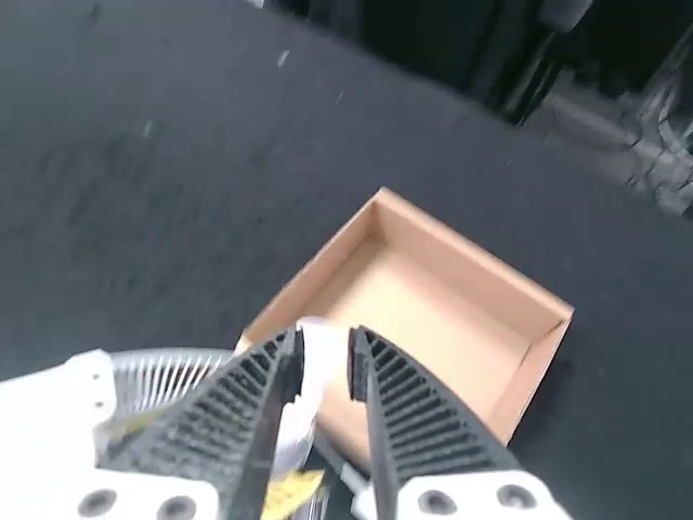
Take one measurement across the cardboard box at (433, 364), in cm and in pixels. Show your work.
True size ≈ 15.6 cm
Edge pixels: (296, 275), (519, 420)
Size in pixels = √((519 - 296)² + (420 - 275)²) = 266 px
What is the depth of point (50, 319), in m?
0.336
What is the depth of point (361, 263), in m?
0.363
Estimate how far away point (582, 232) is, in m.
0.388
